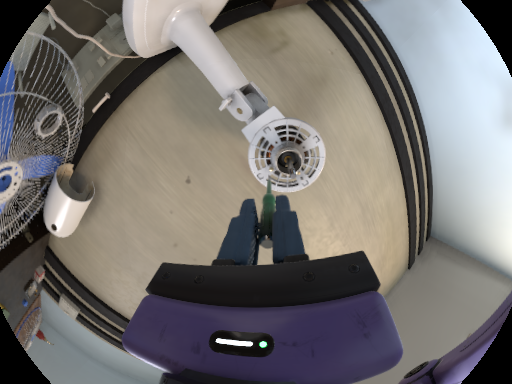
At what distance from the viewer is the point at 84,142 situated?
0.849 ft

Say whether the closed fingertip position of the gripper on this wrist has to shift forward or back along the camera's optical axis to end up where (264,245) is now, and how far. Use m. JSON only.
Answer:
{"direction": "back", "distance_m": 0.026}

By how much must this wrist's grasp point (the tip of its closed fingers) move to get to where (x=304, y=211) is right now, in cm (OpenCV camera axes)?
(12.8, 3.9, 31.4)

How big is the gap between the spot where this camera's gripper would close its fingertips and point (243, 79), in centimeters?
21.9

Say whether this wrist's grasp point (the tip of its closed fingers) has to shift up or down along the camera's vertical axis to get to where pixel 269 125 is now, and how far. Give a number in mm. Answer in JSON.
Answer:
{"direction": "up", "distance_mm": 115}

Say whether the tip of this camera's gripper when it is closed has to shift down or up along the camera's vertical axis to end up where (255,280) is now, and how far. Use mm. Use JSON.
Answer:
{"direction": "down", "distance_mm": 16}

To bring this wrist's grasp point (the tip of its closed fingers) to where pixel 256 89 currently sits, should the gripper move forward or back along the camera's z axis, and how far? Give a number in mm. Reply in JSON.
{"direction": "forward", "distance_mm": 96}

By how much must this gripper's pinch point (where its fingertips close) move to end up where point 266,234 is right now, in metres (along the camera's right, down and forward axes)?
(-0.002, 0.016, -0.026)

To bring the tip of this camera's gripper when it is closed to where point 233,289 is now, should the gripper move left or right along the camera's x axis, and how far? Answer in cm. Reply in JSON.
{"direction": "left", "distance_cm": 1.8}

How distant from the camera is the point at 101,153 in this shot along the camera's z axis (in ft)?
0.949

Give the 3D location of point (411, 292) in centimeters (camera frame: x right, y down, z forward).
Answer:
(124.1, 80.2, 76.1)

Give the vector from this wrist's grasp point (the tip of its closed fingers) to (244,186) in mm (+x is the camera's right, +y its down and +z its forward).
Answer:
(-38, -30, 253)

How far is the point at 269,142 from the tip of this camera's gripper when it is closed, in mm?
137

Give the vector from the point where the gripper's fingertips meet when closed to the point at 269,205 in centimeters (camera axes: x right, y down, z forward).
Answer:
(0.3, -0.4, 0.9)

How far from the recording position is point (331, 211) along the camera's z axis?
0.494 meters

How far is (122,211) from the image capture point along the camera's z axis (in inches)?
13.28

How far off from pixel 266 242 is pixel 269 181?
0.108 m

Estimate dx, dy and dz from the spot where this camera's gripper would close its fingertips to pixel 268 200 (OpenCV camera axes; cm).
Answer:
(0.3, -0.8, 1.8)
